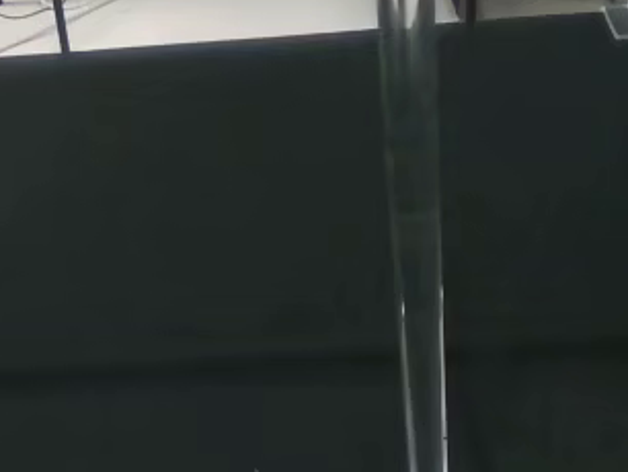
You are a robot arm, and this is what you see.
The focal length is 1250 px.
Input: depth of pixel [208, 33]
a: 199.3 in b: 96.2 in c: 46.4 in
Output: b
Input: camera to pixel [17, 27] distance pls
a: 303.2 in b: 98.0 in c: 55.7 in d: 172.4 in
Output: b
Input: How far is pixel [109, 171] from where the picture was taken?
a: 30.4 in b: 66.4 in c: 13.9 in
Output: a
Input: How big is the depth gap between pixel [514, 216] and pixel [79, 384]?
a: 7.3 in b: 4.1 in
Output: b
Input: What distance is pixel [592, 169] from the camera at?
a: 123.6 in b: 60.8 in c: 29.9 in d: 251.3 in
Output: c
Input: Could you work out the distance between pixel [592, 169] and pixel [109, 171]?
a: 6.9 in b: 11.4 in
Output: b
